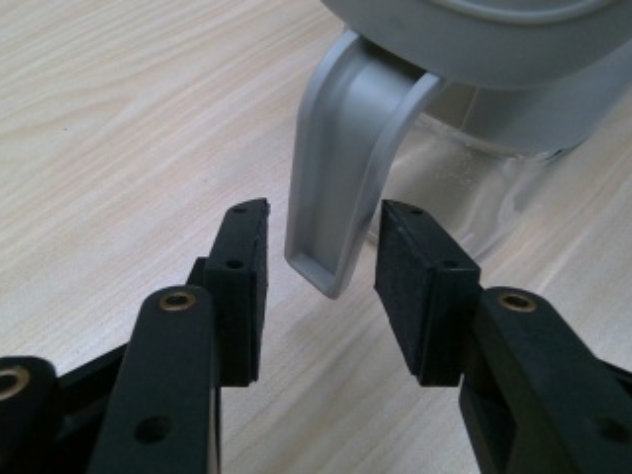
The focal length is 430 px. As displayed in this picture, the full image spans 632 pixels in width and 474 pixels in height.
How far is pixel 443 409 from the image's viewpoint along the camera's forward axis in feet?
0.449

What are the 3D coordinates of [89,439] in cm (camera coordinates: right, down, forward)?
(-3.4, 3.0, 6.2)

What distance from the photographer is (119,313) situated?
14.7cm

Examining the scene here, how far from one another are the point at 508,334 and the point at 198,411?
0.154ft

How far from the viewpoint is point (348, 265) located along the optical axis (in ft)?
0.347

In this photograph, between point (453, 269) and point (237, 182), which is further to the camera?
point (237, 182)

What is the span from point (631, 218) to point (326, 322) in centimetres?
13.7

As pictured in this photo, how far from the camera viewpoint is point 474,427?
0.248 feet

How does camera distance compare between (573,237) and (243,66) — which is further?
(243,66)

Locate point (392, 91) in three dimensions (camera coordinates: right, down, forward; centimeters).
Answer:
(1.4, -2.7, 8.0)

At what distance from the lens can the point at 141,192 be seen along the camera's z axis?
0.176 metres

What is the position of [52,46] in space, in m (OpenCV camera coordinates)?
(-0.144, -0.104, 0.226)

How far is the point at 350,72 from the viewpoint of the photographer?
8.1 cm

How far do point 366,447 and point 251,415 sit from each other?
0.118 feet

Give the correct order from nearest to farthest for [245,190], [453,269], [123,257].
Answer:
[453,269], [123,257], [245,190]

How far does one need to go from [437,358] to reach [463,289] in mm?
15

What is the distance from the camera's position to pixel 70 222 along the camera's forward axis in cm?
16.6

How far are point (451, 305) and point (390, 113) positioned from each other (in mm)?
37

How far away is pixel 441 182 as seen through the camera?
0.187 metres

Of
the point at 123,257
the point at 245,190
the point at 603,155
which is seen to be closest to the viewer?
the point at 123,257

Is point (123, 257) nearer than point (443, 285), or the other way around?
point (443, 285)

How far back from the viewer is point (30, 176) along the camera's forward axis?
0.580 feet
